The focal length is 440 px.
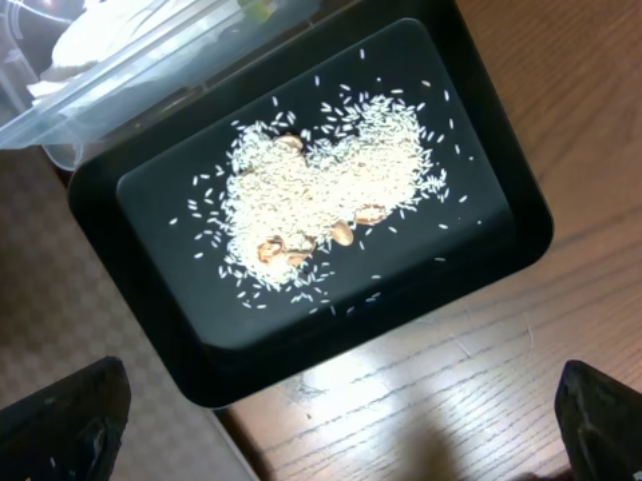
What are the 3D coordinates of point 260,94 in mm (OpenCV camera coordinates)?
(-41, -100, 297)

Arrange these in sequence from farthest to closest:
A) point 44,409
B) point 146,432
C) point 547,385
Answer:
point 146,432
point 547,385
point 44,409

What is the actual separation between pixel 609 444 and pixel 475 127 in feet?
0.804

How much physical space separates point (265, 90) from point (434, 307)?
18.7 cm

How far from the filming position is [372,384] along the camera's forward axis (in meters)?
0.333

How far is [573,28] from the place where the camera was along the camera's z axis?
27.4cm

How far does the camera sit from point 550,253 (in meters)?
0.302

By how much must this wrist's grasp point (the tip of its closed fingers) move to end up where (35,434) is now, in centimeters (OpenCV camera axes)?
(-4.8, -0.4, -2.5)

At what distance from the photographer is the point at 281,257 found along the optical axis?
0.316m

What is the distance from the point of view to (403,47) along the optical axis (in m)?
0.284

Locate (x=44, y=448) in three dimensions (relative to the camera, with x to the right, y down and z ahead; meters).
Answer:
(-0.045, 0.034, 0.072)

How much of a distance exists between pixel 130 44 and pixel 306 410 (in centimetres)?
28.7

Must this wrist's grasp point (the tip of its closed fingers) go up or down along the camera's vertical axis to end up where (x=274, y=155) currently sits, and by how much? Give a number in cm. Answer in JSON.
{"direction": "up", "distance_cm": 9.3}

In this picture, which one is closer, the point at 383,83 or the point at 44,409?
the point at 44,409

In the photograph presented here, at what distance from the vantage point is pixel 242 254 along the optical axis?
319 mm

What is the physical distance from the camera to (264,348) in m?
0.333

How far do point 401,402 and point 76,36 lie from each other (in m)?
0.344

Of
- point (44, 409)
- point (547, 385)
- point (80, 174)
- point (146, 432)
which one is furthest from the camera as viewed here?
point (146, 432)

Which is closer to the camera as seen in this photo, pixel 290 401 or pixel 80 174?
pixel 80 174

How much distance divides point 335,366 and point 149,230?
173 mm

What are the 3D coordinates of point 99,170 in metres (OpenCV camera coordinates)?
(-0.151, -0.048, 0.301)

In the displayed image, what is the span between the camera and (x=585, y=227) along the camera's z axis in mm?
297

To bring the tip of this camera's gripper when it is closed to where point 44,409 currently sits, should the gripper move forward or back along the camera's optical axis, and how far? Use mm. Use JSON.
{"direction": "back", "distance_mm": 23}

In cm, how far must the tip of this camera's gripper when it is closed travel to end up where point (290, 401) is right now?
26.5

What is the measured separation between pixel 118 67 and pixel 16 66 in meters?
0.090

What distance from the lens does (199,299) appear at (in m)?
0.331

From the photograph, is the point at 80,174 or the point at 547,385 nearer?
the point at 80,174
